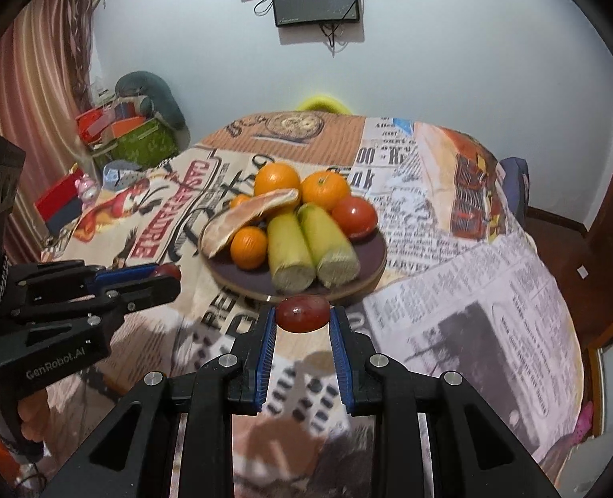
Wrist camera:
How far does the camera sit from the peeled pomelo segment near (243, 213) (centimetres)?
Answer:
That's 23.1 cm.
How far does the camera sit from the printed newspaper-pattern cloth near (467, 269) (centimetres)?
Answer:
That's 21.8 cm.
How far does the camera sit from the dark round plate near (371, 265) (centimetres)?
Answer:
That's 22.2 cm.
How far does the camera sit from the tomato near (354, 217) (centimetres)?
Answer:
That's 24.9 cm.
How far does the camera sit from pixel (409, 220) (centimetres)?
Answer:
That's 28.6 cm.
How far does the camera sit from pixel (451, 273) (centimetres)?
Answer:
That's 21.8 cm.
